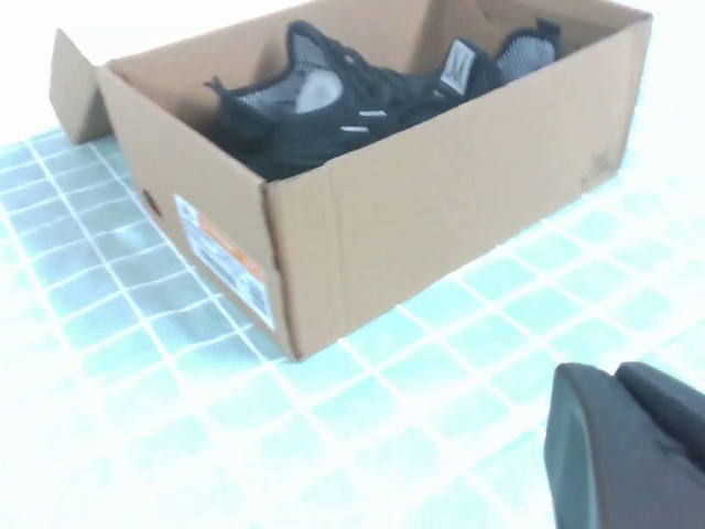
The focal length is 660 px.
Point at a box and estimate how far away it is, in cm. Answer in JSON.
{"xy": [441, 209], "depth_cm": 40.3}
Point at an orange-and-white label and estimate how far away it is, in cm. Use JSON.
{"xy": [226, 259], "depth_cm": 40.0}
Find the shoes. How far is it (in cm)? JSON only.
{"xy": [331, 105], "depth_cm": 47.3}
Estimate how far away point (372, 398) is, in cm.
37.0
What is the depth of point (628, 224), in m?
0.48
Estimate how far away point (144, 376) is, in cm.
39.3
